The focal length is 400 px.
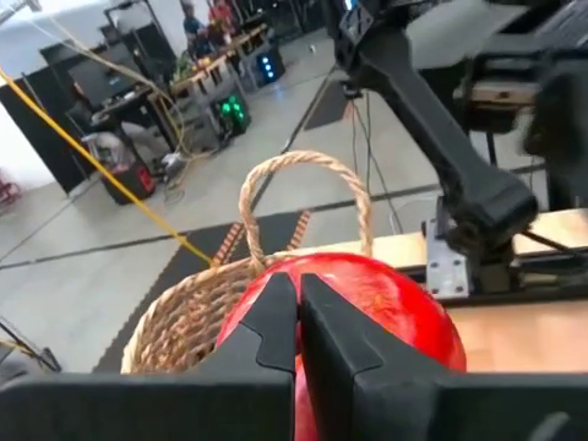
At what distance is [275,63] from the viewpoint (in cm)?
547.2

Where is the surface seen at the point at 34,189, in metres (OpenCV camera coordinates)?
(-3.623, -0.438, 5.215)

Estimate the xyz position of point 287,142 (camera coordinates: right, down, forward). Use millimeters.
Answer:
(-73, -723, 3710)

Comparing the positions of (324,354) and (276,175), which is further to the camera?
(276,175)

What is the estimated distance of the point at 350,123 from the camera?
3.521 metres

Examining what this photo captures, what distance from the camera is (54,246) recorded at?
387.5 cm

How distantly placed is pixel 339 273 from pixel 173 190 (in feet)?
12.927

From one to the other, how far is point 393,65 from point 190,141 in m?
4.058

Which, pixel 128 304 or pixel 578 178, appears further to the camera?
pixel 128 304

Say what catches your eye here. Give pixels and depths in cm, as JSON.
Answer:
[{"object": "red apple", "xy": [391, 305], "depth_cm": 10.9}]

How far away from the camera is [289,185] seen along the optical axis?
9.941 ft

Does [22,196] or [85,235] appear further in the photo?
[22,196]

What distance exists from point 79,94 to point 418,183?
3307mm

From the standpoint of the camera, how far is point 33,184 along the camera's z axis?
16.392 ft

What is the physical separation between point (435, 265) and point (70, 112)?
167.12 inches

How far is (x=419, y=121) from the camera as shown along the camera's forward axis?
48.3 centimetres

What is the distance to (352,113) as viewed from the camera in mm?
3669

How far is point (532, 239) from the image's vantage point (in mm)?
531
